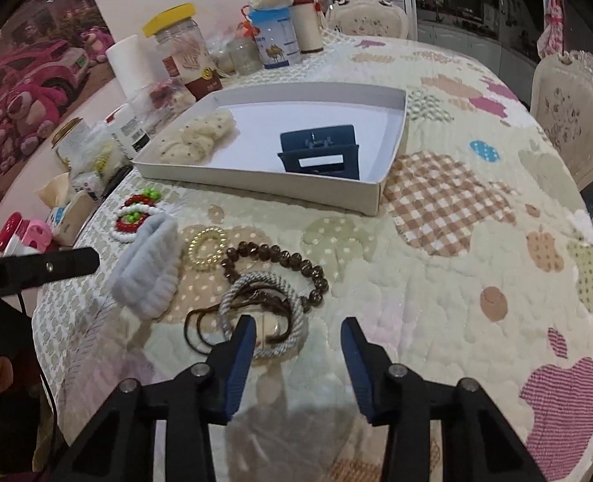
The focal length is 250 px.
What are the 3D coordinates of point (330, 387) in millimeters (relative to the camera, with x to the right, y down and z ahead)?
(20, 85, 126)

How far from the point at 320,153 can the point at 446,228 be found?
11.6 cm

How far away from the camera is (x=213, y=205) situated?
23.8 centimetres

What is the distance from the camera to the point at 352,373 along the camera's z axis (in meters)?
0.090

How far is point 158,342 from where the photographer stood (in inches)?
6.41

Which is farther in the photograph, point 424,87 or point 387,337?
point 424,87

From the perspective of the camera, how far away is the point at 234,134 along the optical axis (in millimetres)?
313

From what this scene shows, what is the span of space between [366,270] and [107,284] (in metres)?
0.198

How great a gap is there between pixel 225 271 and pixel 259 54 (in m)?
0.599

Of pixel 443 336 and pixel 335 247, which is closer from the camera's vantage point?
pixel 443 336

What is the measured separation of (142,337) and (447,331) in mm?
230

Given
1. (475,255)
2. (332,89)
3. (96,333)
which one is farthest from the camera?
(332,89)

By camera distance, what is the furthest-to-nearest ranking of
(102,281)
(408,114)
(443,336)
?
(408,114), (102,281), (443,336)

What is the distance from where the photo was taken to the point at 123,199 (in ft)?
0.966

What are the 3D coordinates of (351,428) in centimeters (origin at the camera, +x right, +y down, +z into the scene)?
(3.1, 10.5, 10.9)

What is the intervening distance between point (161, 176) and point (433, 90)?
0.448m

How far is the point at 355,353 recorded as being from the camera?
0.090 metres

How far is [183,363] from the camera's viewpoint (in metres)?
0.150

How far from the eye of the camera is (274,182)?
0.205 m

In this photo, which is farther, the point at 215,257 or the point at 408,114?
the point at 408,114

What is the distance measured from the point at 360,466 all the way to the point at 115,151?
0.535 m

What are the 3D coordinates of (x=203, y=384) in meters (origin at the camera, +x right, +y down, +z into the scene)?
(-0.030, 0.046, 0.067)

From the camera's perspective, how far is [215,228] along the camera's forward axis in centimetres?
21.5
